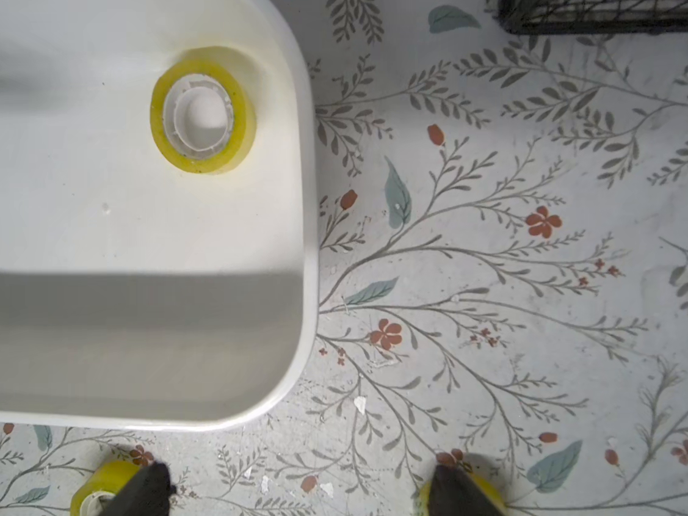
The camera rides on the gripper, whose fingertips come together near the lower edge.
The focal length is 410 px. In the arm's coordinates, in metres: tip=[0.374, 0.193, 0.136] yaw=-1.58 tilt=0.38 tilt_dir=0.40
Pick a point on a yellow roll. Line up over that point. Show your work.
Yellow roll: at (209, 148)
Going straight down, the gripper lands at: (346, 327)
Error right in the image ~ -0.067 m
Error up in the image ~ 0.086 m
Image right, in the arm's axes = (cos(yaw), sin(yaw)) = (cos(-1.58), sin(-1.58)) = (-0.009, -1.000)
Image up, in the arm's axes = (-sin(yaw), cos(yaw)) = (1.000, -0.009)
Move = error right * image right + error up * image up = -0.067 * (-0.009, -1.000) + 0.086 * (1.000, -0.009) = (0.087, 0.066) m
New position = tip + move = (0.374, 0.193) + (0.087, 0.066) = (0.461, 0.259) m
Distance to move = sqrt(0.087**2 + 0.066**2) = 0.109 m
Lined up before moving (within 0.02 m)? 0.109 >= 0.02, so no
